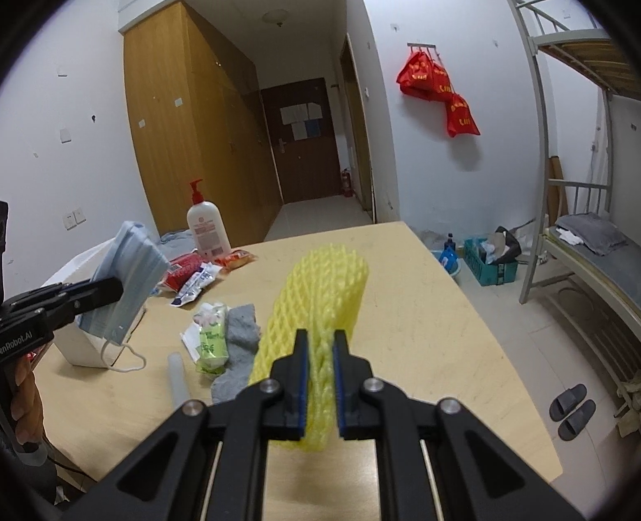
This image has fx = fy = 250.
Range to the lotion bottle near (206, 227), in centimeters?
Close to 52 centimeters.
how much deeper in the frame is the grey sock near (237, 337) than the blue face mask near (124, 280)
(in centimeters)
Depth difference is 13 centimeters.
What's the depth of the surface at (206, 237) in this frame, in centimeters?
Depth: 53 centimeters.
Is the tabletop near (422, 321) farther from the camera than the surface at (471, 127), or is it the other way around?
It would be the surface at (471, 127).
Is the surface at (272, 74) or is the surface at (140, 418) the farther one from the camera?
I think the surface at (272, 74).
